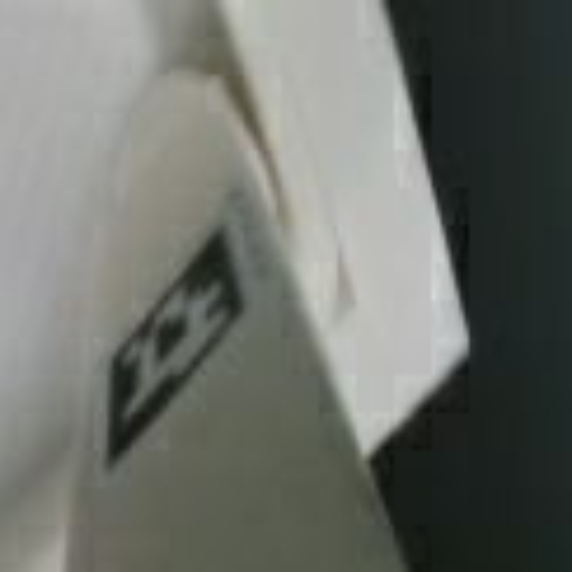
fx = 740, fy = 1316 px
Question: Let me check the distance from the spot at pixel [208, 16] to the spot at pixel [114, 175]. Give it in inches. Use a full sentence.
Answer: Taking depth into account, the spot at pixel [208, 16] and the spot at pixel [114, 175] are 1.2 in apart.

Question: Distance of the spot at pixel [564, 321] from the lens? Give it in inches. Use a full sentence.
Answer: The z-distance from the camera to the spot at pixel [564, 321] is 8.4 in.

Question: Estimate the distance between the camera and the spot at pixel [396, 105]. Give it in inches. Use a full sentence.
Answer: Looking through the camera, the spot at pixel [396, 105] is about 6.3 in away.

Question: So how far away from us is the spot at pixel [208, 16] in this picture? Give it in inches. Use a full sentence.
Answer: The image puts the spot at pixel [208, 16] at a depth of 6.8 in.

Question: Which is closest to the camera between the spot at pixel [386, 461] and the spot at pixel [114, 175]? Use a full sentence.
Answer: Depth-wise, of the spot at pixel [386, 461] and the spot at pixel [114, 175], the nearer is the spot at pixel [114, 175].

